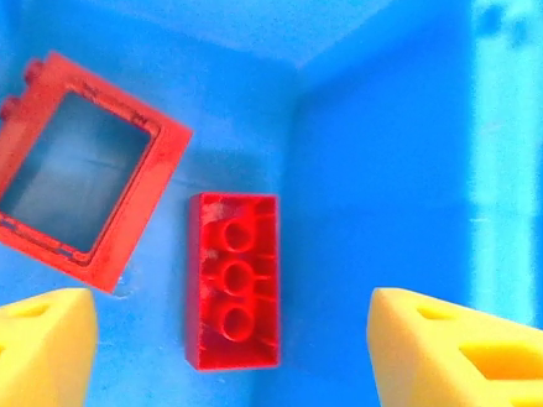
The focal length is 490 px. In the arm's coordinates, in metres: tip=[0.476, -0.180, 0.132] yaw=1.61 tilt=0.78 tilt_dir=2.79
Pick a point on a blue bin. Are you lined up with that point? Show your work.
Blue bin: at (380, 146)
Where the gripper would land if it went straight down: (138, 288)
Gap right in the picture ≈ 0.066 m
Gap up in the picture ≈ 0.046 m
Picture right, in the arm's axes = (cos(yaw), sin(yaw)) = (cos(1.61), sin(1.61)) = (-0.039, 0.999)
Picture up, in the arm's axes = (-sin(yaw), cos(yaw)) = (-0.999, -0.039)
Move = gap right × picture right + gap up × picture up = 0.066 × (-0.039, 0.999) + 0.046 × (-0.999, -0.039) = (-0.049, 0.064) m
Target = tip + move = (0.476, -0.180) + (-0.049, 0.064) = (0.427, -0.116) m
Length of the move = √((-0.049)² + 0.064²) = 0.081 m
Lined up (within 0.02 m)? 0.081 ≥ 0.02, so no
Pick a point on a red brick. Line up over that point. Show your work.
Red brick: at (231, 278)
Where the gripper would land if it went straight down: (138, 288)
Gap right in the picture ≈ 0.033 m
Gap up in the picture ≈ 0.004 m
Picture right, in the arm's axes = (cos(yaw), sin(yaw)) = (cos(1.61), sin(1.61)) = (-0.039, 0.999)
Picture up, in the arm's axes = (-sin(yaw), cos(yaw)) = (-0.999, -0.039)
Move = gap right × picture right + gap up × picture up = 0.033 × (-0.039, 0.999) + 0.004 × (-0.999, -0.039) = (-0.005, 0.033) m
Target = tip + move = (0.476, -0.180) + (-0.005, 0.033) = (0.471, -0.147) m
Length of the move = √((-0.005)² + 0.033²) = 0.033 m
Lined up already (within 0.02 m)? 0.033 ≥ 0.02, so no
